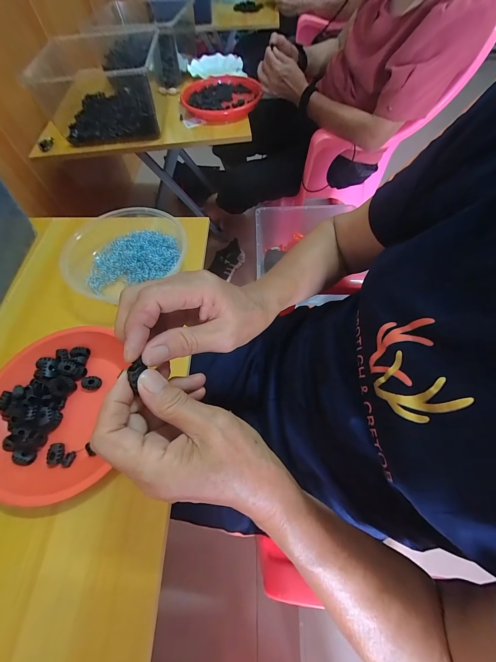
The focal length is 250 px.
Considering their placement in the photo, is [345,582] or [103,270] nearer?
[345,582]

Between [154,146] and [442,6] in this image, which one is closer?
[442,6]

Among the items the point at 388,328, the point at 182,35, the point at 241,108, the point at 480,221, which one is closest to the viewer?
the point at 480,221

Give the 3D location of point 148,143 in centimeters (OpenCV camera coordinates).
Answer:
(-26.6, -50.6, 66.8)

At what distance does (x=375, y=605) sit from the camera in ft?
0.612

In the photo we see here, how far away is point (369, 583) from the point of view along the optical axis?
19.0cm

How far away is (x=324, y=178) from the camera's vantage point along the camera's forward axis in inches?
30.38

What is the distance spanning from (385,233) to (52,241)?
0.548 m

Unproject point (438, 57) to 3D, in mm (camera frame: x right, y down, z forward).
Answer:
(380, -547, 491)

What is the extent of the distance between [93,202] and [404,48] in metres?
1.420

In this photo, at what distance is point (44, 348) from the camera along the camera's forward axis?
1.091 ft

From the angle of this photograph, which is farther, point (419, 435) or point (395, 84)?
point (395, 84)

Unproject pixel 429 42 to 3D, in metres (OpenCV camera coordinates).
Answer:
(0.350, -0.559, 0.474)

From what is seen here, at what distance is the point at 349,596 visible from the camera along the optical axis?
185 mm

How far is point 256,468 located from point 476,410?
0.144m

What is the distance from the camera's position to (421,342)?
0.201m

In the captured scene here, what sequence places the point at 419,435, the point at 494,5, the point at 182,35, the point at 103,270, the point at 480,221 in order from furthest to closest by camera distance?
1. the point at 182,35
2. the point at 494,5
3. the point at 103,270
4. the point at 419,435
5. the point at 480,221

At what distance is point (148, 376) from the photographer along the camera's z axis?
176mm

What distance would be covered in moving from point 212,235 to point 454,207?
104.8 cm

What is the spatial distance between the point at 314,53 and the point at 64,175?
3.837 ft

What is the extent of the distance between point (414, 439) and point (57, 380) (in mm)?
382

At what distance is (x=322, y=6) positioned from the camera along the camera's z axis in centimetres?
100.9

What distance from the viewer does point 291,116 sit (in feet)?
2.195
